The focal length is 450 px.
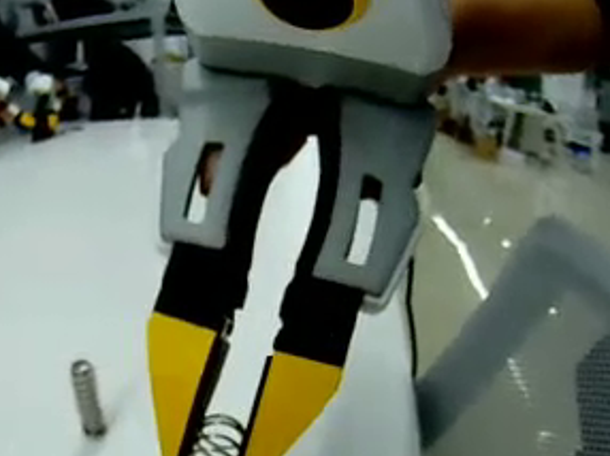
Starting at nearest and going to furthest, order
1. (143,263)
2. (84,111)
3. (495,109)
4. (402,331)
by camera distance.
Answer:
(402,331), (143,263), (84,111), (495,109)

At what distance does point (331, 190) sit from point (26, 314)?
0.366 metres

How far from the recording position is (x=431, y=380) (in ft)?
1.087

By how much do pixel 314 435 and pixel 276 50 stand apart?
24.0 cm

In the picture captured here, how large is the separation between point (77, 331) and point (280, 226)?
12.63 inches

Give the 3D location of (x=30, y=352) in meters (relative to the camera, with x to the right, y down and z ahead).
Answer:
(-0.224, 0.103, 0.314)

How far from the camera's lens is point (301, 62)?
0.415ft

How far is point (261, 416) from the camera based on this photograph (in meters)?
0.117

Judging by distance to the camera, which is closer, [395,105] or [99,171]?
[395,105]

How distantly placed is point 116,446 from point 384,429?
7.09 inches

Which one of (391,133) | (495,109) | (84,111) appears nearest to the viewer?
(391,133)

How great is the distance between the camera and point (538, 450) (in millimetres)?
249

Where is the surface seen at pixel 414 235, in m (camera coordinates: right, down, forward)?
(0.033, 0.002, 0.132)

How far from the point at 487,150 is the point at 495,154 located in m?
0.172

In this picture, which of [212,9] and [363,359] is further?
[363,359]

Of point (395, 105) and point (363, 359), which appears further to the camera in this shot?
point (363, 359)

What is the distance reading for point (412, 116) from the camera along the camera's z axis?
137 millimetres

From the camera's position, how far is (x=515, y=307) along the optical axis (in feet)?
0.933

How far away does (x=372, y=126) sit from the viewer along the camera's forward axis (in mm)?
137

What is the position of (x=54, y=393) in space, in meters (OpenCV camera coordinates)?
(-0.178, 0.121, 0.276)

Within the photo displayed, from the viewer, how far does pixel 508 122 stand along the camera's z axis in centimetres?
496.3

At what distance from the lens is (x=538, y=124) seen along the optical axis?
4.917 metres

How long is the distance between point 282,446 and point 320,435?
176mm
